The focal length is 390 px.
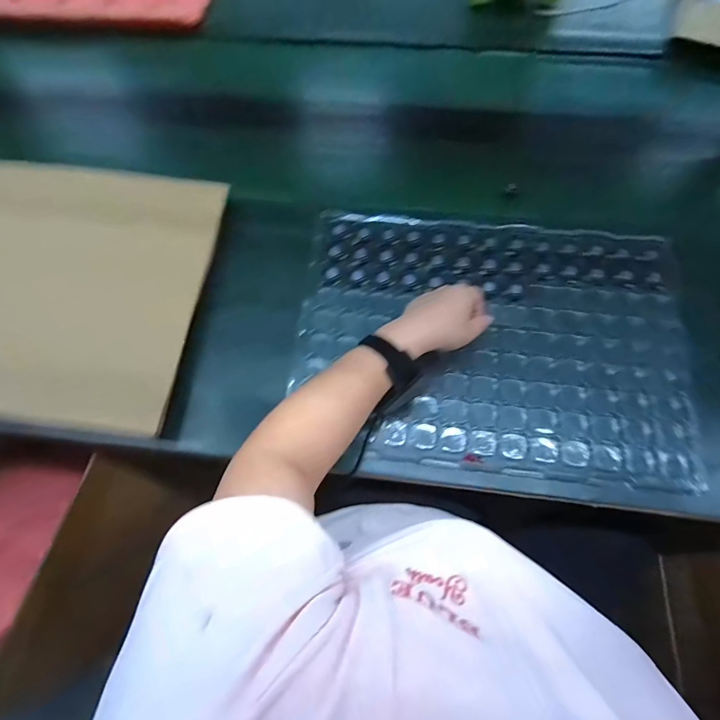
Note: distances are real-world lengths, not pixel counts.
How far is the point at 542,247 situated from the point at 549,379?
19.7 cm

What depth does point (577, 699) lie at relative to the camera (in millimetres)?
198

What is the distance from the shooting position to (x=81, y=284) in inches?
31.41

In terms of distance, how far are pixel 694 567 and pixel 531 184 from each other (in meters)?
1.013

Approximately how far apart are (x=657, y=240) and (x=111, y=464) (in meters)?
0.915

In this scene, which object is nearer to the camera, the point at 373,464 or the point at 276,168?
the point at 373,464

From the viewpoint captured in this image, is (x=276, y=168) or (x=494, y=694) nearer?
(x=494, y=694)

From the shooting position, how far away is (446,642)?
0.189m

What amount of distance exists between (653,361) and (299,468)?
1.611 ft

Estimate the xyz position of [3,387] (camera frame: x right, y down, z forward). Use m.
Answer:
(-0.586, 0.045, 0.629)

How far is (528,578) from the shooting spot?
0.288m

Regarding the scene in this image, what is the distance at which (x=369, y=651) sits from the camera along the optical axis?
0.161 metres

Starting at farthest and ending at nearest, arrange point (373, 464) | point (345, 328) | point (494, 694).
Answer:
point (345, 328) → point (373, 464) → point (494, 694)

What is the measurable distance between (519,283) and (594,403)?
0.190 meters

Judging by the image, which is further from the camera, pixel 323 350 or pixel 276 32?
pixel 276 32

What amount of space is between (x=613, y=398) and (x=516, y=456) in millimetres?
153

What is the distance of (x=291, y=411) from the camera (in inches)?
13.94

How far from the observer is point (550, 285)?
563 millimetres

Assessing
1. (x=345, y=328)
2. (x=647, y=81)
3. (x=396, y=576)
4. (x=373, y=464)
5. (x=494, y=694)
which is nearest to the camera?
(x=494, y=694)

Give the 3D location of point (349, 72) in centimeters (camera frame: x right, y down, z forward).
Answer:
(-2.6, -67.8, 93.3)

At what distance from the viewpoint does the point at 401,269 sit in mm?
571

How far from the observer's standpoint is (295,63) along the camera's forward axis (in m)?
0.947

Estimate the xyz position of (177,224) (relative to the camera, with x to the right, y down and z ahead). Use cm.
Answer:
(-44.6, -32.9, 94.8)
